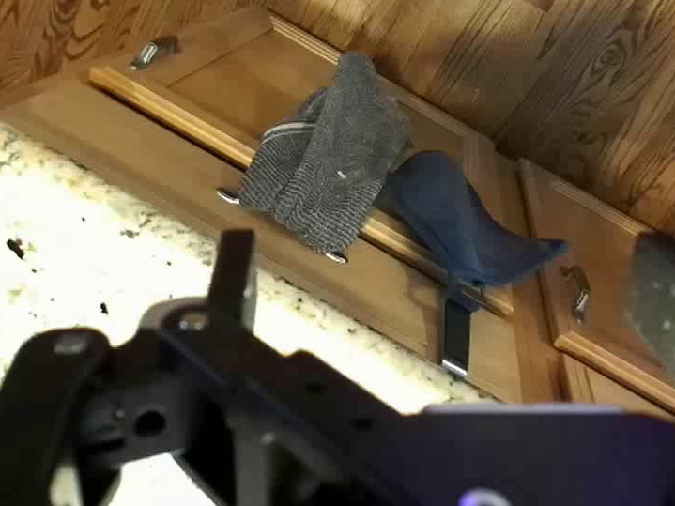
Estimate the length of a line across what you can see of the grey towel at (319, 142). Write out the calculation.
True size ≈ 11.1 cm
Edge pixels: (281, 122), (385, 177)
Size in the image = √((385 − 281)² + (177 − 122)²) = 118 px
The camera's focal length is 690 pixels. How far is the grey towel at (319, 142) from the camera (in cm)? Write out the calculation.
Depth = focal length × true size / size in the image = 690 × 11.1 / 118 = 64.9 cm
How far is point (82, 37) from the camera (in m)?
1.40
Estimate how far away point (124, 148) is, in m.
0.57
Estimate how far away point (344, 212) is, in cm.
57.8
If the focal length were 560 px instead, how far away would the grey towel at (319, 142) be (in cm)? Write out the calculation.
Depth = focal length × true size / size in the image = 560 × 11.1 / 118 = 52.7 cm
